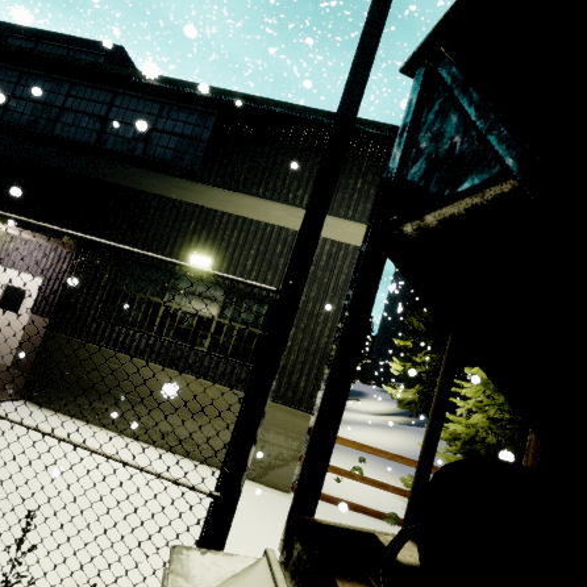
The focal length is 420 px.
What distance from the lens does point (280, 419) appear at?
826cm

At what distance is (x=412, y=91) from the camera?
2.43m

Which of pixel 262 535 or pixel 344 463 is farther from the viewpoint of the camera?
pixel 344 463

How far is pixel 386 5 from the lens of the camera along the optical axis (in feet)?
13.9

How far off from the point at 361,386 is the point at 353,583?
38.4 m

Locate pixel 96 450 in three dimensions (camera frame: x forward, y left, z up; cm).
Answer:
(336, 150, -122)

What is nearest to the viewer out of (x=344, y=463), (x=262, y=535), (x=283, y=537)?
(x=283, y=537)

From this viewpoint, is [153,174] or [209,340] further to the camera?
[153,174]

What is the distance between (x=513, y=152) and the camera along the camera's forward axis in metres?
1.29

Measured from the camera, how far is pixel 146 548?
195 inches

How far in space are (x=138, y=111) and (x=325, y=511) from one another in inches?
379

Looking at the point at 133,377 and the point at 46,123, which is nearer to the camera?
the point at 133,377

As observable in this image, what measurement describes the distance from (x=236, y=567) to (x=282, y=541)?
10.2 inches

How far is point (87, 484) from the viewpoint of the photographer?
6.13 metres

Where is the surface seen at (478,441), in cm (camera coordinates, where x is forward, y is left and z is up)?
(895, -407, -323)

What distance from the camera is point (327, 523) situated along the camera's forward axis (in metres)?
2.17

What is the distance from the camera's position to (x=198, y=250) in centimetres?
916

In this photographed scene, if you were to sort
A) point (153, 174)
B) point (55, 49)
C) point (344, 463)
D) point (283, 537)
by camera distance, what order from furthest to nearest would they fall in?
point (55, 49)
point (344, 463)
point (153, 174)
point (283, 537)

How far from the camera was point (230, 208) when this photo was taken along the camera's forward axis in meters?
9.22

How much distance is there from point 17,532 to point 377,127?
28.7 ft

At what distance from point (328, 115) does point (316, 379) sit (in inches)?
221

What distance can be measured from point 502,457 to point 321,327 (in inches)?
184

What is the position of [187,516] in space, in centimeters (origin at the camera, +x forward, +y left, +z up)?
(599, 145, -311)
